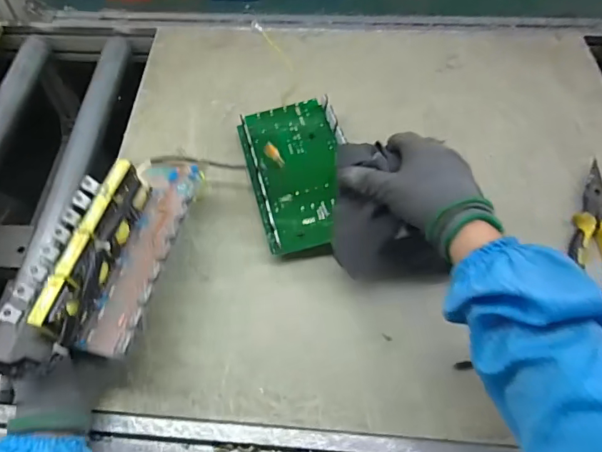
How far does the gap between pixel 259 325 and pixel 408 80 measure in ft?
1.46

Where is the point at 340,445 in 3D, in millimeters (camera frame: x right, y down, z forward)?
(35, 203, 442)

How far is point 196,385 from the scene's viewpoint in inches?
18.11

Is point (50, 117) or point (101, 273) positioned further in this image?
point (50, 117)

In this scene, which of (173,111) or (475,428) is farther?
(173,111)

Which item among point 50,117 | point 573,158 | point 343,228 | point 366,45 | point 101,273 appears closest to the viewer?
point 101,273

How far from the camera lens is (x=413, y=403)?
47.1 centimetres

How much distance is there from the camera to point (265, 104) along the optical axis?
651 millimetres

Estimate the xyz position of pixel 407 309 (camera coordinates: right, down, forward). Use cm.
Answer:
(11.1, 8.8, 50.5)

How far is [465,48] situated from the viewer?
739 mm

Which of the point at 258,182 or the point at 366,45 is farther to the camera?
the point at 366,45

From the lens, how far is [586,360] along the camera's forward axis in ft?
1.05

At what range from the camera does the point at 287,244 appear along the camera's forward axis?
1.692 ft

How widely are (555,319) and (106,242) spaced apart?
360 mm

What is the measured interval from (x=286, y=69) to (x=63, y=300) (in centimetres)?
47.6

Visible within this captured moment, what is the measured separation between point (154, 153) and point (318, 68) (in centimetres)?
29.0

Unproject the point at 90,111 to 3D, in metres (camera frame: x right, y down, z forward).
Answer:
(-0.323, -0.174, 0.648)

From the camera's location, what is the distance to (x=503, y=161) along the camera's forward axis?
2.035ft

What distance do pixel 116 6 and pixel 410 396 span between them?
30.55 inches

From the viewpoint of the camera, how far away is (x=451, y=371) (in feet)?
1.56

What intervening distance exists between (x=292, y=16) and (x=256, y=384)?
24.20 inches

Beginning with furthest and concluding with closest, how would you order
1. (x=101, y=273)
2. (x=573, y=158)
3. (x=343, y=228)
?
(x=573, y=158), (x=343, y=228), (x=101, y=273)

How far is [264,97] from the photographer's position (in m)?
0.66
